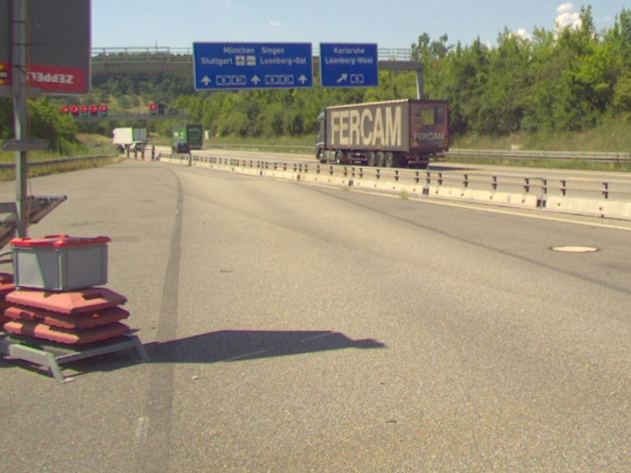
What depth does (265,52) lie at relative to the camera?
2465 inches

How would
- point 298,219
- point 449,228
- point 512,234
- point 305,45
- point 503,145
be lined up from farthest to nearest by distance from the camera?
1. point 305,45
2. point 503,145
3. point 298,219
4. point 449,228
5. point 512,234

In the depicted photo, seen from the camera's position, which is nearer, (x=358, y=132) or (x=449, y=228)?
(x=449, y=228)

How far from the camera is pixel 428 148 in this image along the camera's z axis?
43.9 m

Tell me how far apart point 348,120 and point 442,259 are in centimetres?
4375

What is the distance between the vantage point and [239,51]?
62.0 meters

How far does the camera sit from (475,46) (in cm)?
6639

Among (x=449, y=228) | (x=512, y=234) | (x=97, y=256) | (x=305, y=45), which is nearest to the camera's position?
(x=97, y=256)

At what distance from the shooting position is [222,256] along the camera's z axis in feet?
36.1

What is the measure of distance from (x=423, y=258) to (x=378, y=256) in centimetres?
63

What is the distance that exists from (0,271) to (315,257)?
3.70m

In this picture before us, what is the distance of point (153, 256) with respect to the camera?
1135 centimetres

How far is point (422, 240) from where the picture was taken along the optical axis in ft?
41.8

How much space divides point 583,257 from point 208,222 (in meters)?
8.13

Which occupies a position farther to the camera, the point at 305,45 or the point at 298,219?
the point at 305,45

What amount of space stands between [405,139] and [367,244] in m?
33.7

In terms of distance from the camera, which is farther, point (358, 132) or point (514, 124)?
point (514, 124)

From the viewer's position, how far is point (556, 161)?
45867 mm

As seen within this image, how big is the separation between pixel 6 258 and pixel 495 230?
7.83 metres

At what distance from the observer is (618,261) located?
10088 millimetres

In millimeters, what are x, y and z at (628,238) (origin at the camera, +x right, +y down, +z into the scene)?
(5052, 50, 12800)

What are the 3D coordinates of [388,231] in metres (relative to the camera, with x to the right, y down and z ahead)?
(1.30, -0.08, 14.37)

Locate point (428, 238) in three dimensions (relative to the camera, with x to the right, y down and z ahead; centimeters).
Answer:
(181, 4, 1295)
